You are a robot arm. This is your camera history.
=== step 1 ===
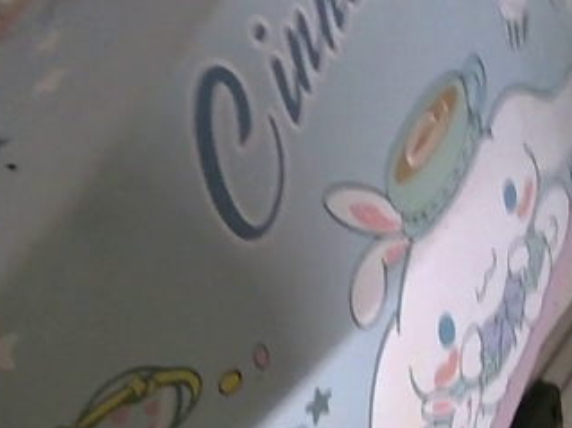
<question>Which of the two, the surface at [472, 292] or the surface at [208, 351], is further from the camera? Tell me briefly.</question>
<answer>My answer is the surface at [472, 292].</answer>
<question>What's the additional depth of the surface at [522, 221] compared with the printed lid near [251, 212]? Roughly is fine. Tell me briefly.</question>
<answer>About 63 millimetres further away.</answer>
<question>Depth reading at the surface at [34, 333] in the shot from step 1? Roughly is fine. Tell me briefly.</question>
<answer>Depth: 73 millimetres.</answer>
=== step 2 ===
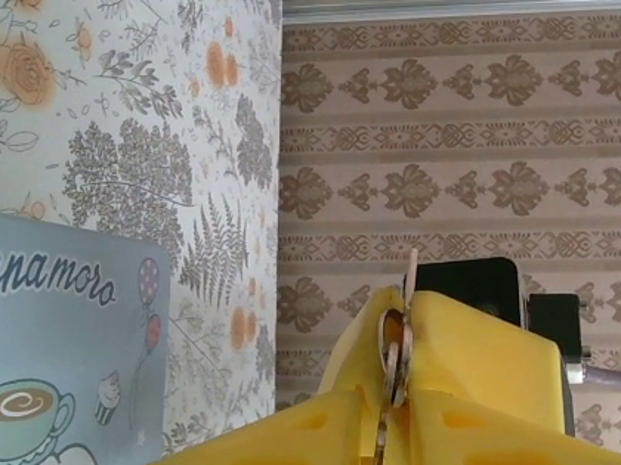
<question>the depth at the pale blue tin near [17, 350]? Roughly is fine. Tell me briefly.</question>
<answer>Roughly 152 millimetres.</answer>
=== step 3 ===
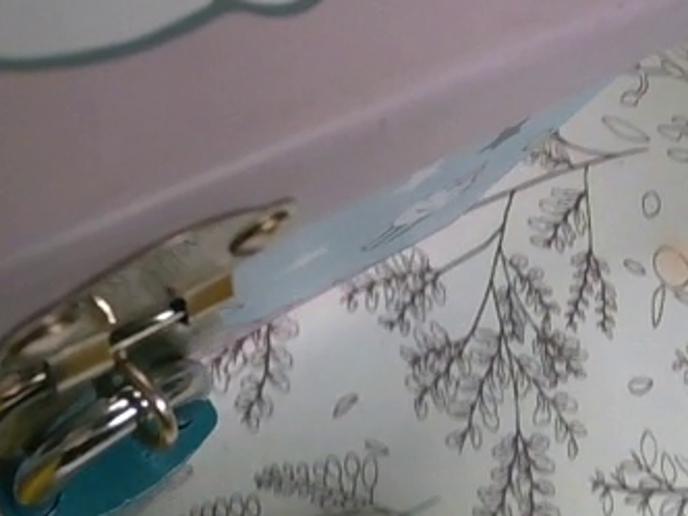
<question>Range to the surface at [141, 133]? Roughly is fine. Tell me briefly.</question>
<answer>Maybe 47 millimetres.</answer>
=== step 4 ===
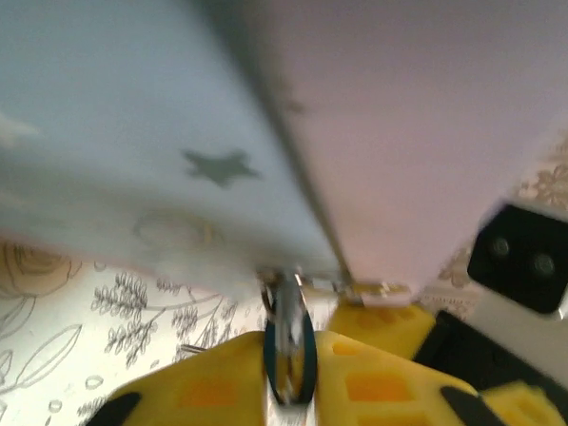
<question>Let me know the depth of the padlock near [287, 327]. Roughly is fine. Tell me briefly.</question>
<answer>76 millimetres, roughly.</answer>
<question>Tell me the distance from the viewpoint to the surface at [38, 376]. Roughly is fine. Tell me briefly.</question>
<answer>Estimated at 99 millimetres.</answer>
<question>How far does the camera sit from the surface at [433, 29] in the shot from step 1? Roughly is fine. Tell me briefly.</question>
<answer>Close to 121 millimetres.</answer>
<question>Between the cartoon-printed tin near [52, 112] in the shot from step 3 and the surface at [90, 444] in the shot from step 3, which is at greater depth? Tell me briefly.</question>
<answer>The surface at [90, 444] in the shot from step 3 is farther.</answer>
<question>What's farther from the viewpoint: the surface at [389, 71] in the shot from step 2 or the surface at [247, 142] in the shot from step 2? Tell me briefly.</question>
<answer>The surface at [389, 71] in the shot from step 2 is more distant.</answer>
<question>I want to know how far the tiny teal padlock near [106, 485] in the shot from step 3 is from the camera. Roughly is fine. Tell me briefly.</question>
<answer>The depth is 91 millimetres.</answer>
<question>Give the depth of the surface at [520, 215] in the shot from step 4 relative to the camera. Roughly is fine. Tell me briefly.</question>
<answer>Depth: 153 millimetres.</answer>
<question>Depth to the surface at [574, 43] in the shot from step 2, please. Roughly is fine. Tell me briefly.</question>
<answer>Close to 694 millimetres.</answer>
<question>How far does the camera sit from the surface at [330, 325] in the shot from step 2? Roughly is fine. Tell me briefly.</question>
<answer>Looks like 721 millimetres.</answer>
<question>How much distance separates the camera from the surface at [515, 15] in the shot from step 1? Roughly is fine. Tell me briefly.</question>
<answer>Maybe 142 millimetres.</answer>
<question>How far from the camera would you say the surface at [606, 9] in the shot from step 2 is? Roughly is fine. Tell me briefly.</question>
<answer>The surface at [606, 9] in the shot from step 2 sits about 689 millimetres away.</answer>
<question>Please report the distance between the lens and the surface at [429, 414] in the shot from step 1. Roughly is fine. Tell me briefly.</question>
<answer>Roughly 135 millimetres from the viewpoint.</answer>
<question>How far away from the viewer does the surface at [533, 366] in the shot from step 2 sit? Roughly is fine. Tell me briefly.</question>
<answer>It's about 104 millimetres away.</answer>
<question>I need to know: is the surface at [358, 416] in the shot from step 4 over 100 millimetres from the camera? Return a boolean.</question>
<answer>False</answer>
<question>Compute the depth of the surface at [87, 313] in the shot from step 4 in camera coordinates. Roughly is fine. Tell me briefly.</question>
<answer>Estimated at 112 millimetres.</answer>
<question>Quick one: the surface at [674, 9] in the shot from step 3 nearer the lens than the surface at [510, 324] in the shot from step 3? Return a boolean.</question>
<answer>True</answer>
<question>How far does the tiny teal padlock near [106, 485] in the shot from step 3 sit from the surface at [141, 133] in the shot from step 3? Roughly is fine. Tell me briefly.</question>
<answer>Around 57 millimetres, point to point.</answer>
